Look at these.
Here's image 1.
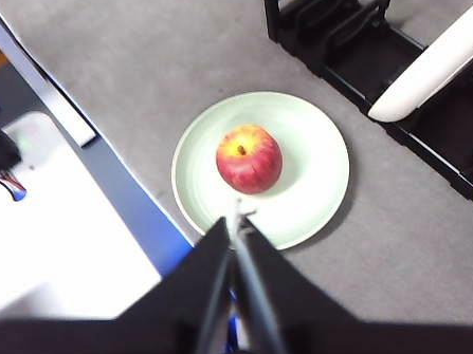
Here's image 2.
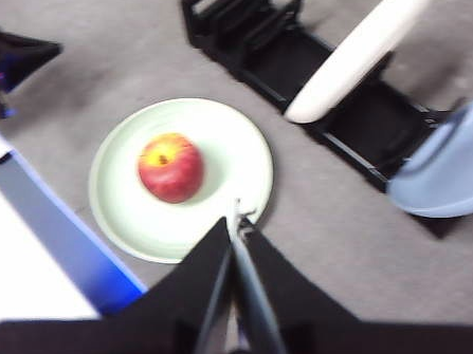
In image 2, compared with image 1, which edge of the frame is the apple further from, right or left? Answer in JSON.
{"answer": "right"}
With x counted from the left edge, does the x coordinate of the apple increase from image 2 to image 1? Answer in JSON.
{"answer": "yes"}
